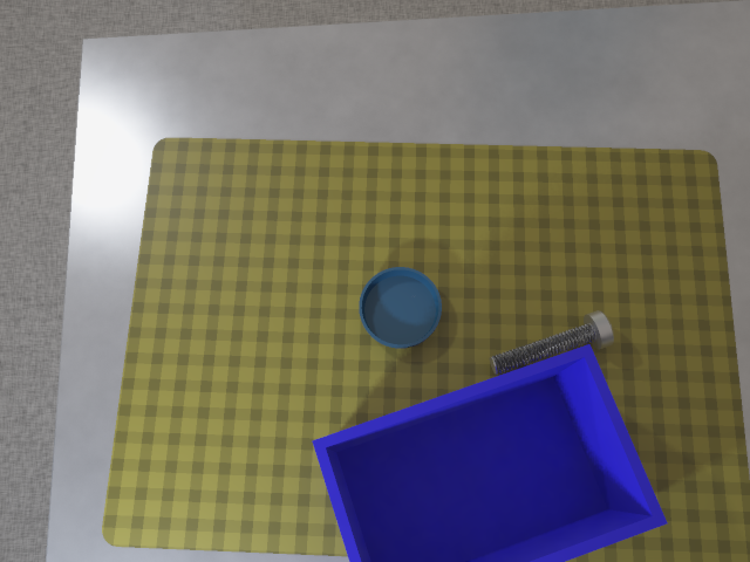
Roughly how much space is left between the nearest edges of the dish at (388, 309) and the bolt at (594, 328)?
Approximately 6.2 cm
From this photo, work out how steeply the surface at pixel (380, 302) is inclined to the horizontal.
Approximately 0 deg
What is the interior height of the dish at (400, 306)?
Approximately 1.5 cm
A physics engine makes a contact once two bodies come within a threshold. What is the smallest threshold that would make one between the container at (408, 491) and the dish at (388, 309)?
Approximately 6.6 cm
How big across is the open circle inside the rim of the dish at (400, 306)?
Approximately 8.0 cm
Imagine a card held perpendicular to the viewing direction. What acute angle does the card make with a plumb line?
Approximately 74 deg
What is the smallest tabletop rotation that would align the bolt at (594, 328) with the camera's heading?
Approximately 76 deg
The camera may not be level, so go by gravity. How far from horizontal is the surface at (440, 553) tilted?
Approximately 0 deg
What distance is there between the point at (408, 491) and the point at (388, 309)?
Approximately 18.5 cm
